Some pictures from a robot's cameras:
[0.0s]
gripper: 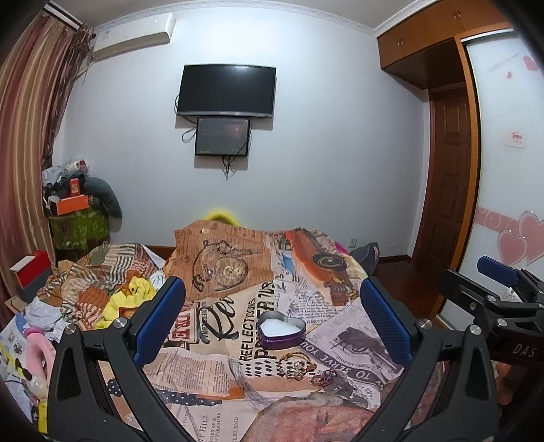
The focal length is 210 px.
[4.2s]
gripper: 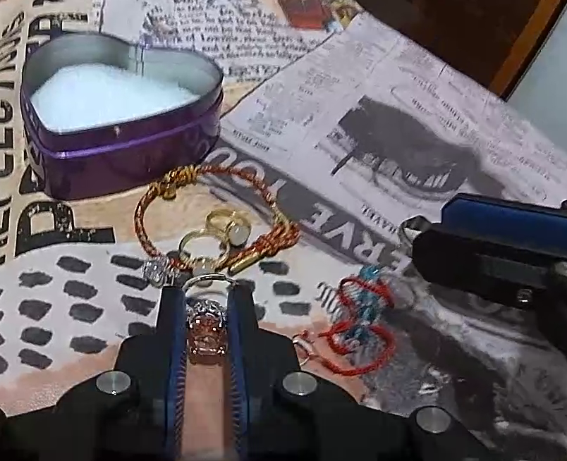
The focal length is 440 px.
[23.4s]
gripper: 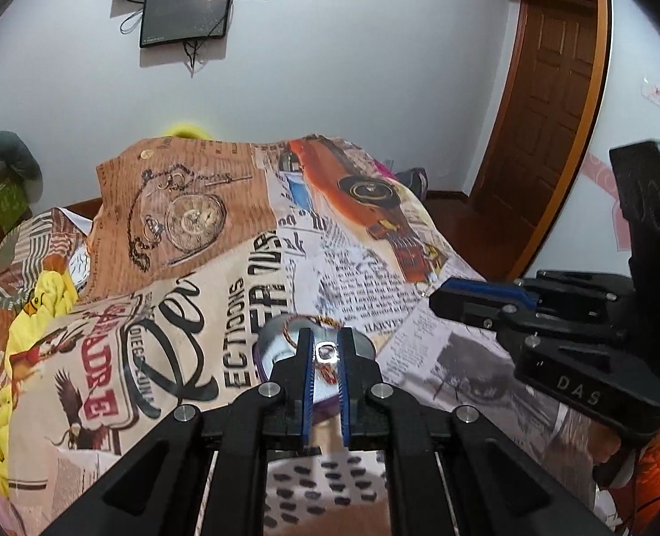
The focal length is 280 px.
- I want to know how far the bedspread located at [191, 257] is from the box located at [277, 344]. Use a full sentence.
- The distance of the bedspread located at [191, 257] from the box located at [277, 344] is about 0.30 m.
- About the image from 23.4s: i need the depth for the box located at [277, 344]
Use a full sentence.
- The distance between the lens and the box located at [277, 344] is 0.23 m.
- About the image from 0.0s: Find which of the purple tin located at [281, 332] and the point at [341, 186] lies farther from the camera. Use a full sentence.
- As for the purple tin located at [281, 332] and the point at [341, 186], the farther away is the point at [341, 186].
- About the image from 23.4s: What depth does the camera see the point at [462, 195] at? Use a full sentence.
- From the lens, the point at [462, 195] is about 2.09 m away.
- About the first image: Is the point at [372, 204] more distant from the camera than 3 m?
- no
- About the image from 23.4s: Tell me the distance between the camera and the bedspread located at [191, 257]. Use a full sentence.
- Relative to the camera, the bedspread located at [191, 257] sits at a depth of 0.45 m.
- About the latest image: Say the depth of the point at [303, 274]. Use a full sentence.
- The depth of the point at [303, 274] is 0.32 m.
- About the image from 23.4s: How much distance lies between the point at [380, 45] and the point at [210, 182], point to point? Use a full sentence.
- Measured point to point, the point at [380, 45] and the point at [210, 182] are 1.28 m apart.
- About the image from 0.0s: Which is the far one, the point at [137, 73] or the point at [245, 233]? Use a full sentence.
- Measured from the camera, the farther of the point at [137, 73] and the point at [245, 233] is the point at [137, 73].
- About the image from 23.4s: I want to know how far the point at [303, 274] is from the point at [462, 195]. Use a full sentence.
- The straight-line distance between the point at [303, 274] and the point at [462, 195] is 2.20 m.
